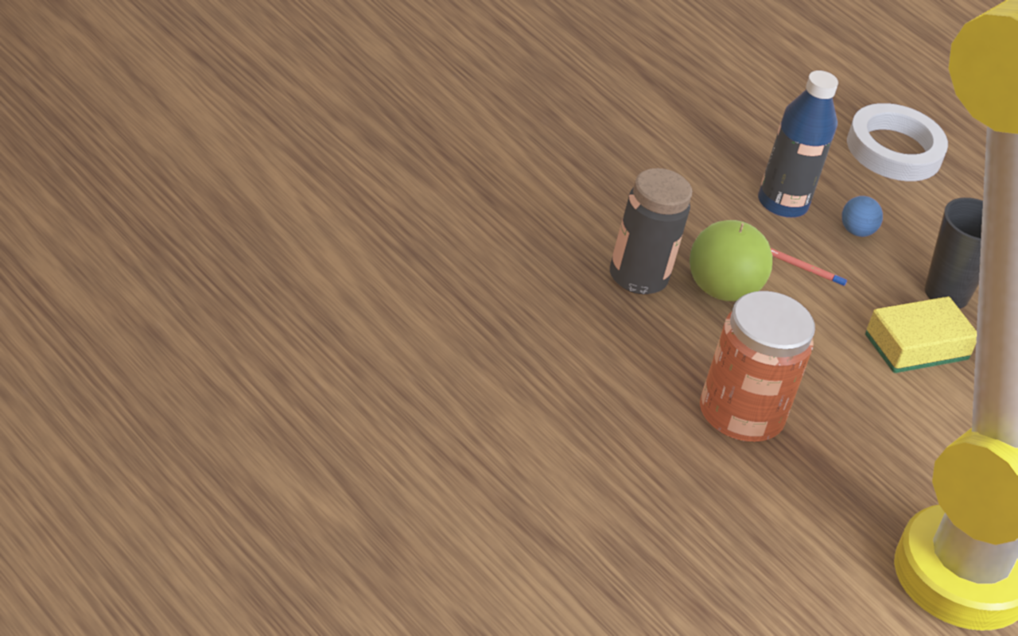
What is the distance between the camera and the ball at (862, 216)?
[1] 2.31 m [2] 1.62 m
1

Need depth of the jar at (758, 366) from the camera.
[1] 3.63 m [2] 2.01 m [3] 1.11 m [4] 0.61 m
2

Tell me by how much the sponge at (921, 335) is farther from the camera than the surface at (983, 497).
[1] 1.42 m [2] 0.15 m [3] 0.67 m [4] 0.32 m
4

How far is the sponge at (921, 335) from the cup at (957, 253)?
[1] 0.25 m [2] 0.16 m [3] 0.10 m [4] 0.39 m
3

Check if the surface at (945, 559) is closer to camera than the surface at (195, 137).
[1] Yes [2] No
1

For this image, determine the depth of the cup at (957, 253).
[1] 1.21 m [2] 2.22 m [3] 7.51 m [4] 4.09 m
2

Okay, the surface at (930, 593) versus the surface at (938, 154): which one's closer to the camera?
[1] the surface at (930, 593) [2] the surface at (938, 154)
1

